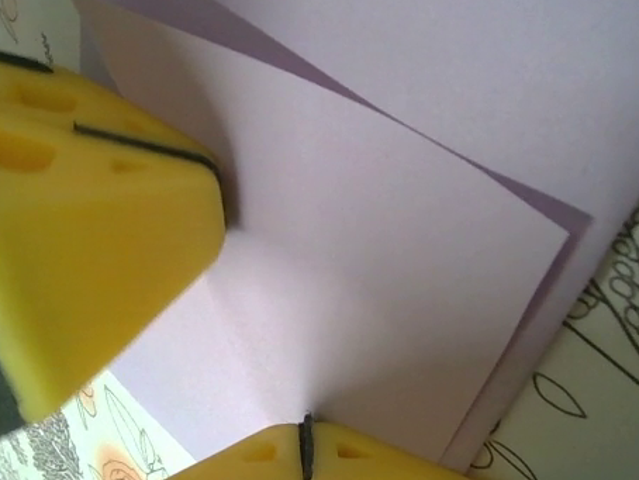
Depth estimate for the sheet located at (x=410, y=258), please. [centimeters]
7.0 centimeters
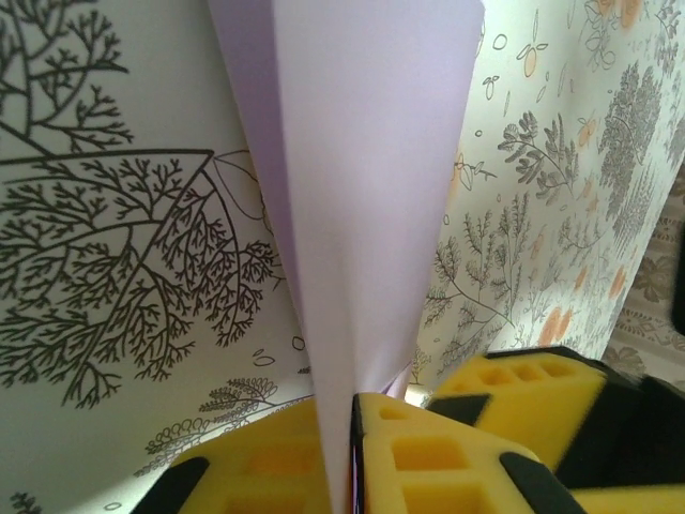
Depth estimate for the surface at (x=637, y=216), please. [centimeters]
41.3 centimeters
